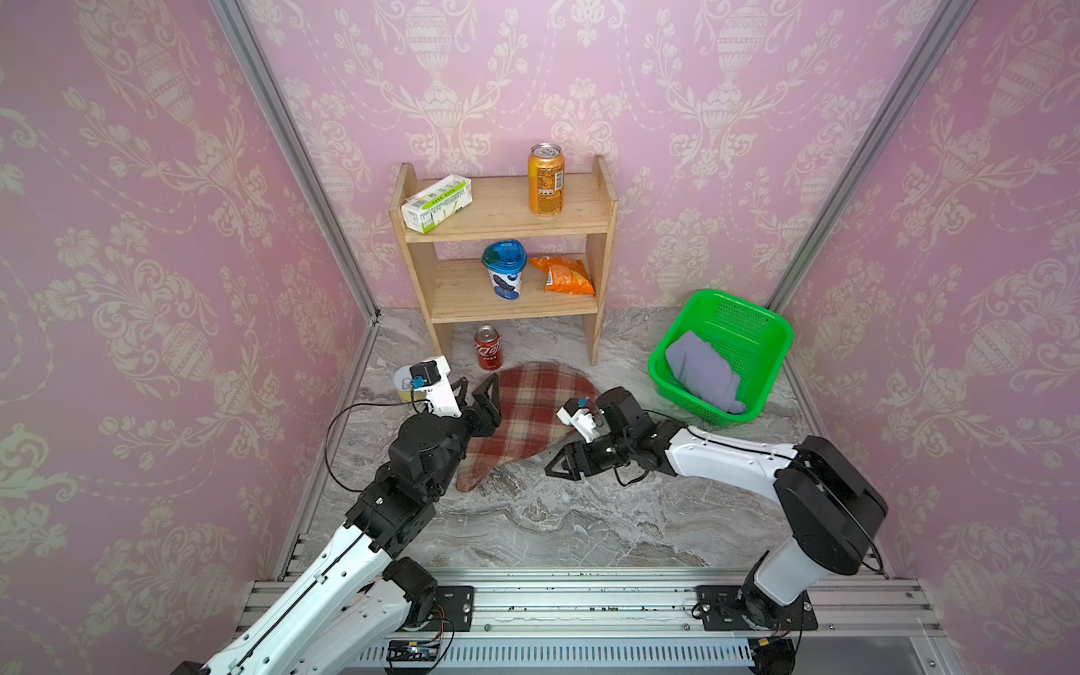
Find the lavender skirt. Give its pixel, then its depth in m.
(702, 370), 0.996 m
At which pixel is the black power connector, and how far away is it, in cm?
(770, 655), 74.2 cm
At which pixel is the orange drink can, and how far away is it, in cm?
(547, 180), 72.4 cm
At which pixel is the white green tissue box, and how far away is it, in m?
(436, 203), 0.747 m
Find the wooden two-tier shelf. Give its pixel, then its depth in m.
(450, 292), 0.973 m
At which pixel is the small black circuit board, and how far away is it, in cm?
(398, 651), 74.3 cm
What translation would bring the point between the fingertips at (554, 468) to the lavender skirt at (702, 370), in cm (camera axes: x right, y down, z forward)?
35.6, -18.5, 17.1
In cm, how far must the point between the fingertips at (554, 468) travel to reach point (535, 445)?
10.7
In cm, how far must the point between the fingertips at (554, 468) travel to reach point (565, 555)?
16.8
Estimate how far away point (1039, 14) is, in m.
0.589
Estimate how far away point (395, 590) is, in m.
0.639
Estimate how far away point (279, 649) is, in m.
0.420
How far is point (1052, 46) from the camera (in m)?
0.573
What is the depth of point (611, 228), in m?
0.776
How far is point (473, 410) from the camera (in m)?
0.598
